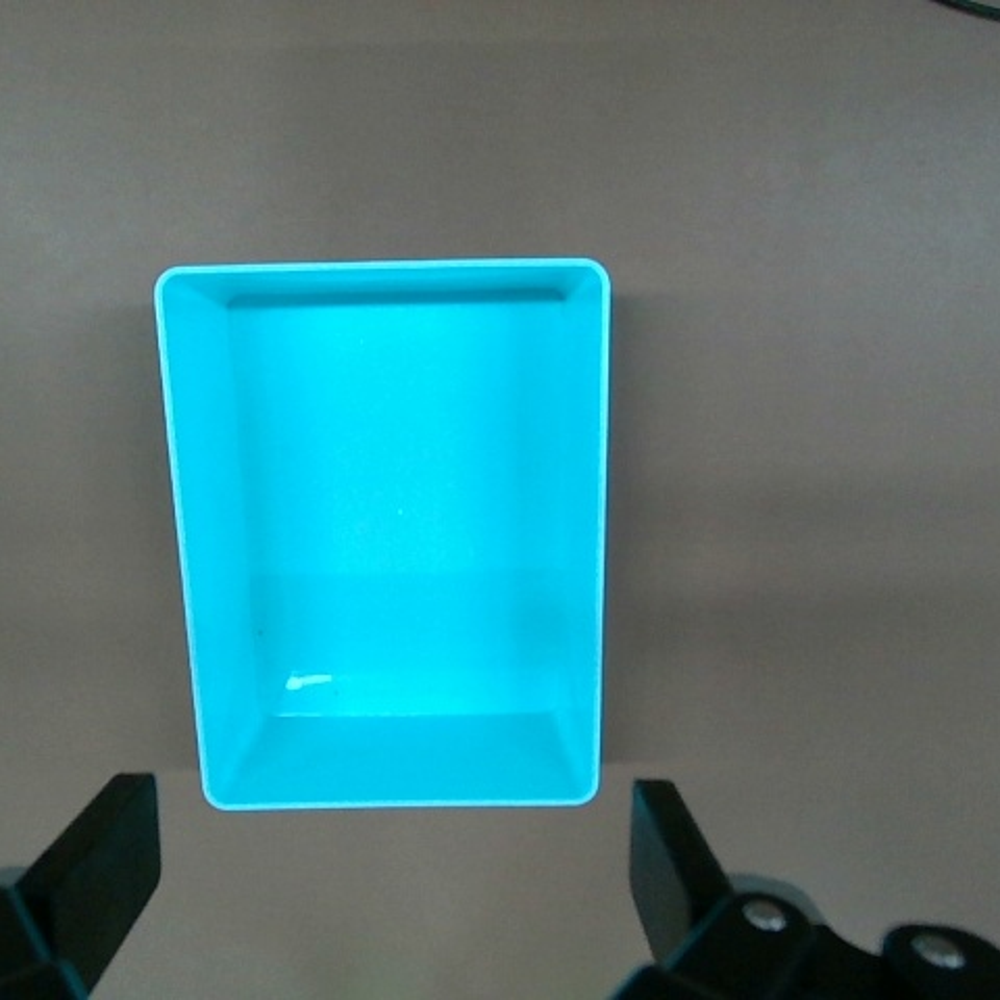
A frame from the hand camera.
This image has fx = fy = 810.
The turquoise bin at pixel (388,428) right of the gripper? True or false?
False.
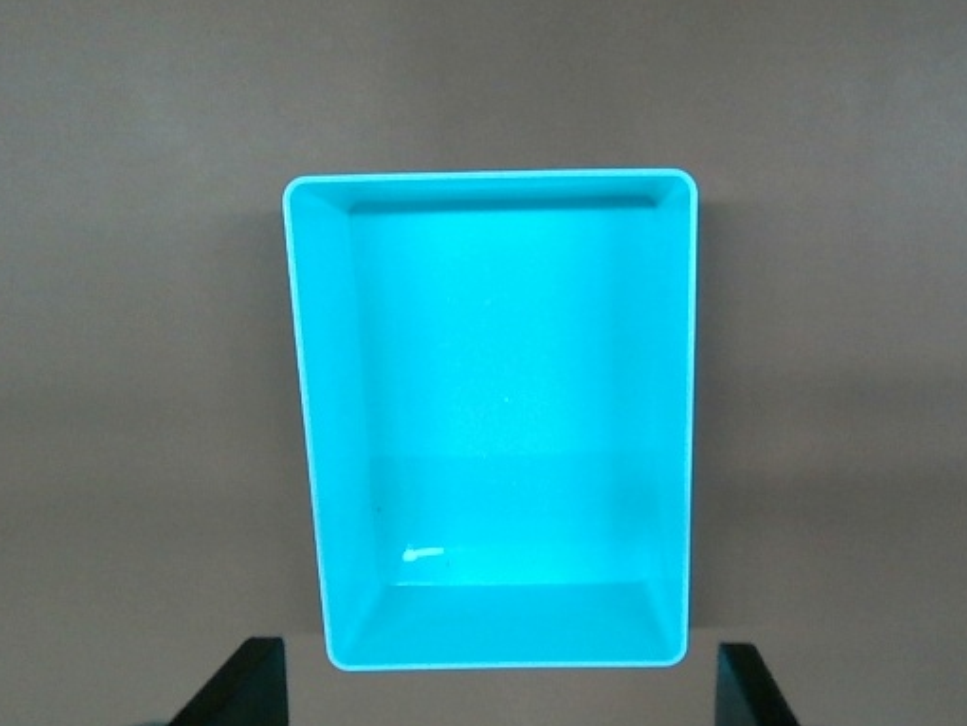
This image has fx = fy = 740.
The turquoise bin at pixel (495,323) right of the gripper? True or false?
False.
